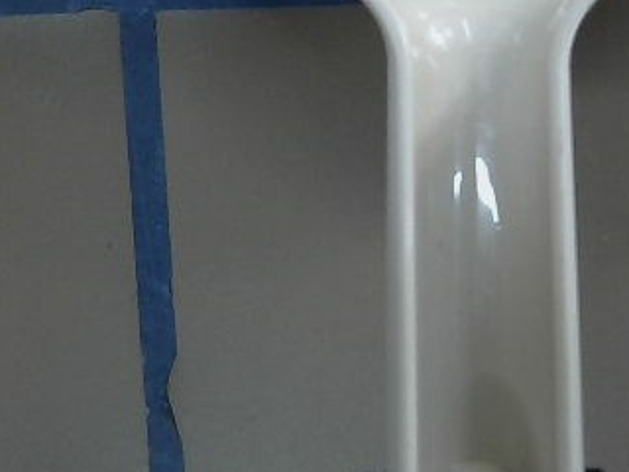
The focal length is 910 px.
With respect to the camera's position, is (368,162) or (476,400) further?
(368,162)

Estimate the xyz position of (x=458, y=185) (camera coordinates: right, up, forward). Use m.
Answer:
(0.024, 0.008, 0.150)

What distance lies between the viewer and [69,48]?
10.07 inches

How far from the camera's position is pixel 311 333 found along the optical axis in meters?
0.260

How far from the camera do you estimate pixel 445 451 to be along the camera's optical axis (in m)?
0.147

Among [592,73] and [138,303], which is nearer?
[592,73]

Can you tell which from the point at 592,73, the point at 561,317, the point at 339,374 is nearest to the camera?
the point at 561,317

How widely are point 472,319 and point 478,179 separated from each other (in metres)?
0.023

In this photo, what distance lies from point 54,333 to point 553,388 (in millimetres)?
169

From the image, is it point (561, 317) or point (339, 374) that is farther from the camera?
point (339, 374)

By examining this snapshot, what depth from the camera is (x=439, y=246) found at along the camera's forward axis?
0.149 metres

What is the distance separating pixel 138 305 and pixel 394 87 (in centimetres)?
14.0

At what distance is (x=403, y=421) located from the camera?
0.141 metres

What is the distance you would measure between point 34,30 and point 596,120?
155mm

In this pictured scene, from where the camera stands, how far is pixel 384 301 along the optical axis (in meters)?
0.255

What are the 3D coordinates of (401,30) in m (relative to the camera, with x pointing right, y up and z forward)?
(0.014, 0.034, 0.147)

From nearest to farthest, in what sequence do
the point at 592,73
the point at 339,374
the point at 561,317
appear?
the point at 561,317 → the point at 592,73 → the point at 339,374

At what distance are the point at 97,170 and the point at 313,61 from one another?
2.66 inches

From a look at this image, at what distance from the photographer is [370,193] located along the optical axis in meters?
0.251

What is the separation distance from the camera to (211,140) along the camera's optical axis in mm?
255

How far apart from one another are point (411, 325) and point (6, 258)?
16.1cm

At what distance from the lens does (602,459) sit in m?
0.254

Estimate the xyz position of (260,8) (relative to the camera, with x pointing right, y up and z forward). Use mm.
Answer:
(-14, 61, 247)
